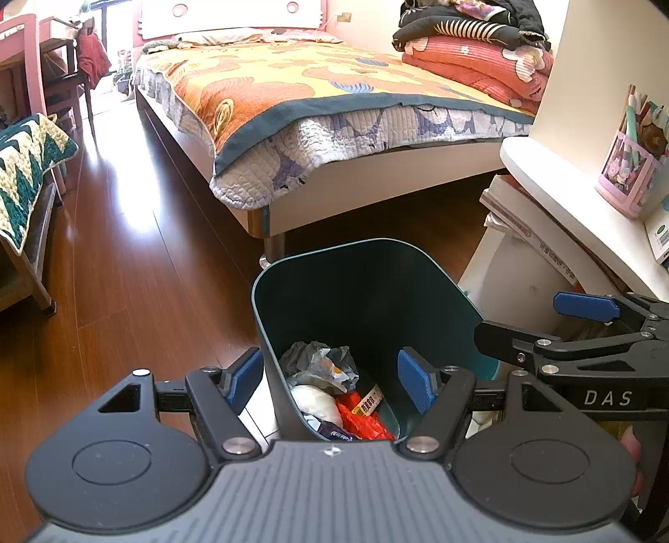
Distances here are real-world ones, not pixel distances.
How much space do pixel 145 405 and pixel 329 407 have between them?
29.8 centimetres

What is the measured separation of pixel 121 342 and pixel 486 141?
0.996 m

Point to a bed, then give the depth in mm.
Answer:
(317, 96), 424 mm

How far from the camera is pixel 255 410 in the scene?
1.555 ft

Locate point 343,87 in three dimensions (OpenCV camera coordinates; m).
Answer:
(0.017, -0.331, 0.489)

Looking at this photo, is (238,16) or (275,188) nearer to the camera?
(275,188)

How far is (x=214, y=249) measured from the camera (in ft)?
2.359

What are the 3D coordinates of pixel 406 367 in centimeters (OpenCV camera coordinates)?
(3.0, 3.8, 12.3)

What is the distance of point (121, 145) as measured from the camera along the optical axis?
1097 mm

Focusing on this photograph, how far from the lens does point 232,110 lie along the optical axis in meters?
0.418

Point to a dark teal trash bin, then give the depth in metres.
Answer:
(368, 287), 0.403 metres

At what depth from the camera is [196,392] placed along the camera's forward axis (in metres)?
0.079

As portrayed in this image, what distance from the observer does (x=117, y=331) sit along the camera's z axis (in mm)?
513

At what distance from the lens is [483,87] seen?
0.895 metres

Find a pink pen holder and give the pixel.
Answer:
(631,171)

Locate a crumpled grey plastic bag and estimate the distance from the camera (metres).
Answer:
(322, 361), 0.346 metres

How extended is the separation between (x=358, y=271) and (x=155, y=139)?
127.5 centimetres

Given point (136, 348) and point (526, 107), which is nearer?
point (136, 348)

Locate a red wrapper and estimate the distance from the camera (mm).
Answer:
[363, 422], 371 mm

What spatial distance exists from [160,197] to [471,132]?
891 mm

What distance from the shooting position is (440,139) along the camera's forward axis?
58.6 cm

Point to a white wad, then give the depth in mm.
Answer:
[317,403], 332 mm

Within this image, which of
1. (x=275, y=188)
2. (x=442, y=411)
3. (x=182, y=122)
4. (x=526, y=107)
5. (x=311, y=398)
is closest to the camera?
(x=442, y=411)
